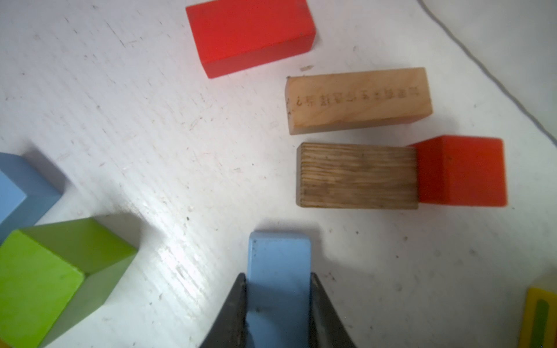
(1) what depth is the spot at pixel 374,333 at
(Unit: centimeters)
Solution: 10 cm
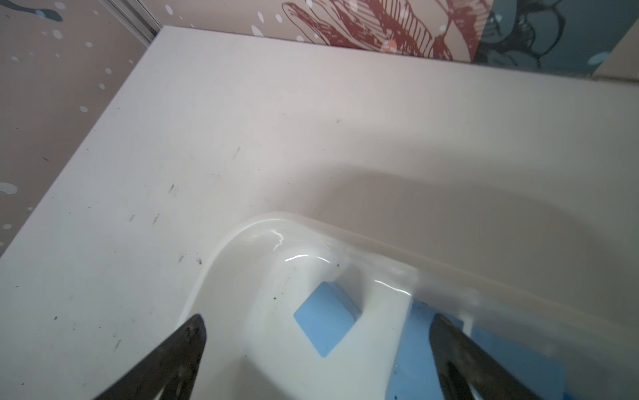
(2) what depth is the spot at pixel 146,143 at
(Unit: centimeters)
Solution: 30 cm
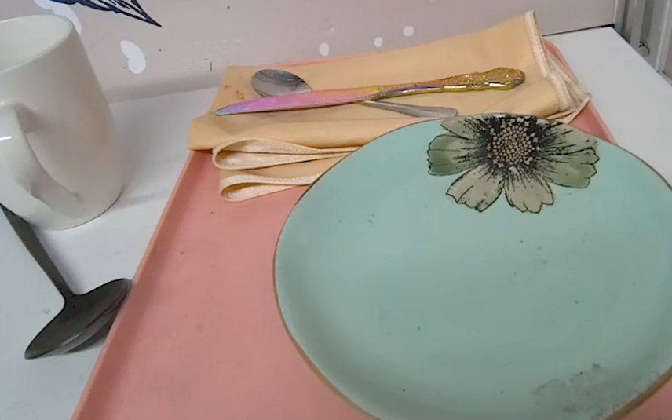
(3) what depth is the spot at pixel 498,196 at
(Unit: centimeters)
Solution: 28 cm
